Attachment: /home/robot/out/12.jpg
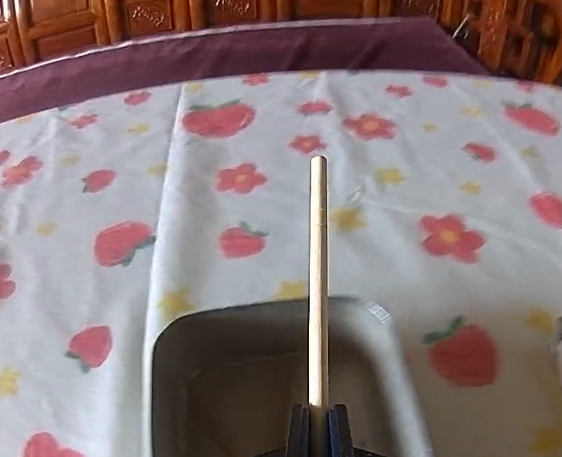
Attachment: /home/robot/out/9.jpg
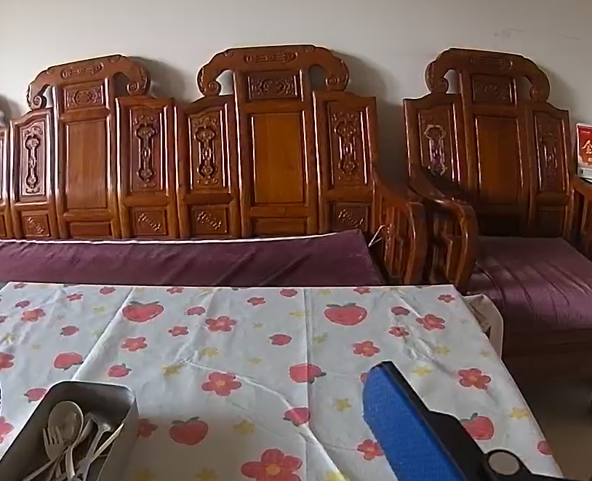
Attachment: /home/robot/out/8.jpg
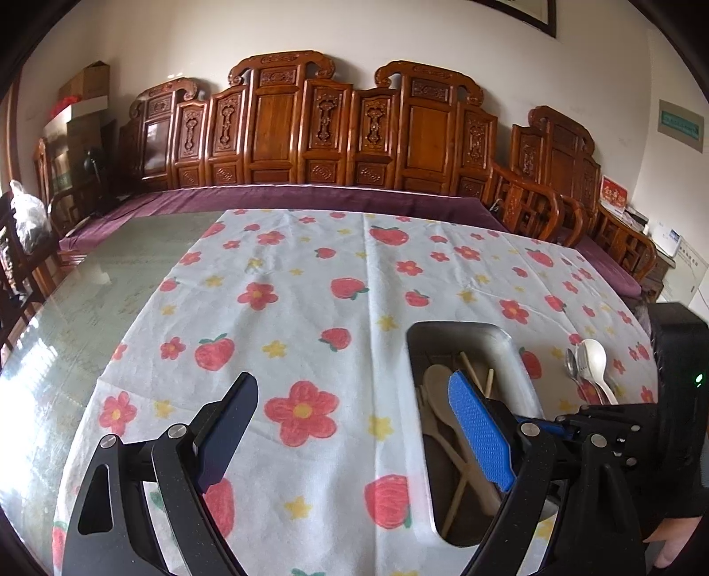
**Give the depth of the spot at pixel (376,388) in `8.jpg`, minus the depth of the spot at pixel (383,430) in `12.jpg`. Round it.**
4 cm

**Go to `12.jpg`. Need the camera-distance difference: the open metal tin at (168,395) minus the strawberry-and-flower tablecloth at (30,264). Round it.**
-12 cm

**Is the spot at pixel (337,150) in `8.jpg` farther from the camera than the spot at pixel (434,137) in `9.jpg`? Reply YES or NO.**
NO

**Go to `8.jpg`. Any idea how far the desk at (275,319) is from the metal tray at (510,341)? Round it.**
28 cm

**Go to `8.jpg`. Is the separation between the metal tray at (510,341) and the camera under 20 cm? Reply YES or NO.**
NO

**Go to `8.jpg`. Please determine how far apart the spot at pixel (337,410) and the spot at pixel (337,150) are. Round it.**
115 cm

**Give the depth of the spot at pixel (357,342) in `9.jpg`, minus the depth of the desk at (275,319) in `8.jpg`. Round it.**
41 cm

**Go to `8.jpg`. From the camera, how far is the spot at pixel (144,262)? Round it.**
41 cm

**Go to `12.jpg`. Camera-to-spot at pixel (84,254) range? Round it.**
34 cm

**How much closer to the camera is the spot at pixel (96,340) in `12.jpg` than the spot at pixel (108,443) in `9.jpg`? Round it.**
18 cm

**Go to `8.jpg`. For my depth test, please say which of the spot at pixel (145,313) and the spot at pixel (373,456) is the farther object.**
the spot at pixel (145,313)

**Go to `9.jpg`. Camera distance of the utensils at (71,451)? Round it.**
44 cm

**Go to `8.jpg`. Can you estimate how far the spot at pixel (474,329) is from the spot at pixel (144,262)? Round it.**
56 cm

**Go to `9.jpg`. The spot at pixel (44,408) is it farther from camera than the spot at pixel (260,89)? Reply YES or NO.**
NO

